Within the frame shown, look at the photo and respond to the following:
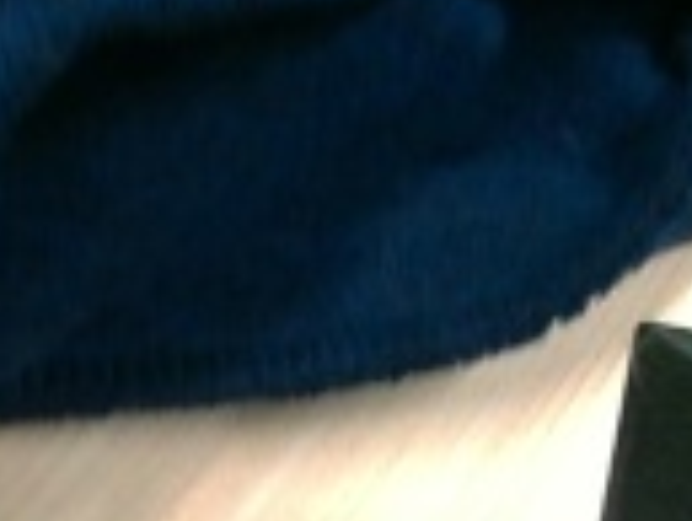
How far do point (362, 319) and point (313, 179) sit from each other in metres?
0.021

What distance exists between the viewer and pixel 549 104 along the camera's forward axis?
204mm

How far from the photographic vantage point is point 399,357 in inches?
6.84

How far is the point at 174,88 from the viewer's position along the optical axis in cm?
15.2

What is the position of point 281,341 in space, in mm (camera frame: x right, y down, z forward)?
(-10, 12, 170)

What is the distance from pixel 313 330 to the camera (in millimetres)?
171

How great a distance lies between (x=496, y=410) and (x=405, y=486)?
2.1 centimetres

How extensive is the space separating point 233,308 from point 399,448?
0.034m

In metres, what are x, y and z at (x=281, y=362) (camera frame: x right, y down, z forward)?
(-0.010, 0.015, 0.169)

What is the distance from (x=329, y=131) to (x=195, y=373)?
0.039 metres

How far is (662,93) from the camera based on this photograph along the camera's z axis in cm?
21.5

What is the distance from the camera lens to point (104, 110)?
0.483ft

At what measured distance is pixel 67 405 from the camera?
0.162 metres

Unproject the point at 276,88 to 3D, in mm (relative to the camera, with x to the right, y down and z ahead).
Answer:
(-10, -23, 161)

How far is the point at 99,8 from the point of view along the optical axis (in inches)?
5.27

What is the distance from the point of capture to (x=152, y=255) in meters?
0.159
